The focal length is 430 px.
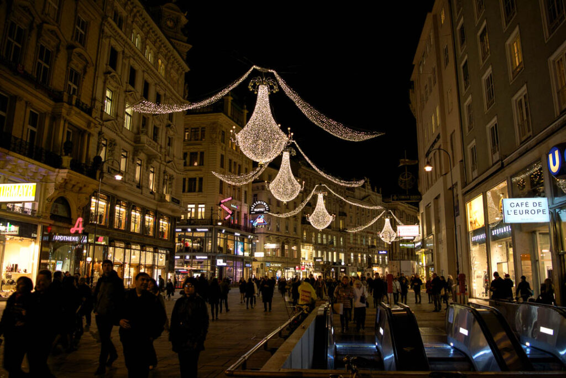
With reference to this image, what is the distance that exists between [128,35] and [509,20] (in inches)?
1016

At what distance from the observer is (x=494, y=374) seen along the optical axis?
12.4 ft

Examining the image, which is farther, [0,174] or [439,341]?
[0,174]

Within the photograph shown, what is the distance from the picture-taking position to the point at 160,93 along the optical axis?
38062 mm

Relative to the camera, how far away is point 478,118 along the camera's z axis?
23359 mm

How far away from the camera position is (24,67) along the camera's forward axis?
72.9ft

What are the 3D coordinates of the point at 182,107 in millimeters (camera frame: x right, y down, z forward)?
(-5165, -4183, 22062)

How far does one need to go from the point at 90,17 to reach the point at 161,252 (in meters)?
19.8

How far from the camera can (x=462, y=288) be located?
1848 cm

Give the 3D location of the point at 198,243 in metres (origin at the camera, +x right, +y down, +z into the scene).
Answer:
(-10.54, 6.73, 53.25)

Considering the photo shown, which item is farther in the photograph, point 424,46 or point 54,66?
point 424,46

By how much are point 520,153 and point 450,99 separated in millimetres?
13387

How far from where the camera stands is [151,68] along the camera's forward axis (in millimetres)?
35750

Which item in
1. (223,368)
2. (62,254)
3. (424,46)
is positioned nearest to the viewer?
(223,368)

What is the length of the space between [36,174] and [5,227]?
335cm

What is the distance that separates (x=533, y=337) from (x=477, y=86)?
59.7 ft

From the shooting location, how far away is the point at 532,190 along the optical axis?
55.3 ft

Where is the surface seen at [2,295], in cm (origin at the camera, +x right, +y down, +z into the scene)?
(-1430, 544, 2184)

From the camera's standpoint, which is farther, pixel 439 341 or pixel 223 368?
pixel 439 341

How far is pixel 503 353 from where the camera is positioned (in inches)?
259

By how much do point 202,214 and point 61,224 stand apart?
2920cm

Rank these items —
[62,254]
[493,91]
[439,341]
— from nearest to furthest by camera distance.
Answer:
[439,341], [493,91], [62,254]

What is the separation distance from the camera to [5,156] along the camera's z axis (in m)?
20.5
